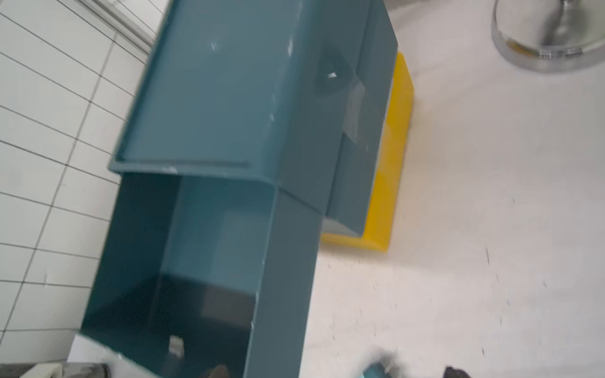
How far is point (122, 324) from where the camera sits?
289 mm

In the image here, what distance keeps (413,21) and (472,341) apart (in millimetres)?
401

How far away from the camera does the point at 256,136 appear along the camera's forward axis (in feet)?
0.645

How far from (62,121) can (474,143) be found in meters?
0.755

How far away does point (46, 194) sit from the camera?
65.6 cm

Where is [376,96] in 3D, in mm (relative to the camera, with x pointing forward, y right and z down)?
(288, 70, -80)

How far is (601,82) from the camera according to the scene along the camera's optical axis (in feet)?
0.946

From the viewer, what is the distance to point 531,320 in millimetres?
255

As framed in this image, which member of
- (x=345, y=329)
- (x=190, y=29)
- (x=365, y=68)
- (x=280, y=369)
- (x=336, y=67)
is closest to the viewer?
(x=280, y=369)

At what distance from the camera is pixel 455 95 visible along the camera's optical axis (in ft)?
1.214

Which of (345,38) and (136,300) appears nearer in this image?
(345,38)

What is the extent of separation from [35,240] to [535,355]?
0.819 meters

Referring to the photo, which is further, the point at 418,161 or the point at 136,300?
the point at 418,161

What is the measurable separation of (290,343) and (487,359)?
203 millimetres

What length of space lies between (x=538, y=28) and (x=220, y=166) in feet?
1.202

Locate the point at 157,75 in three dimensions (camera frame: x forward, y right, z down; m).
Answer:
(0.296, -0.127, -0.093)

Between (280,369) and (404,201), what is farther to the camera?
(404,201)

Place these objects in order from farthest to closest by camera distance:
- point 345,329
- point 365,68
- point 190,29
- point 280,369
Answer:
point 345,329
point 190,29
point 365,68
point 280,369

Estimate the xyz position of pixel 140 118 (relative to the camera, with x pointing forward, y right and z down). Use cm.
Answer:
(28.7, -13.7, -5.6)

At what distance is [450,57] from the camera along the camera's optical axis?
0.392m

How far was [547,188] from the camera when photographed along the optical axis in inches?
11.13

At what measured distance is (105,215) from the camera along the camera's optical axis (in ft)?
2.416

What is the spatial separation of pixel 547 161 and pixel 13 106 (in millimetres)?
838
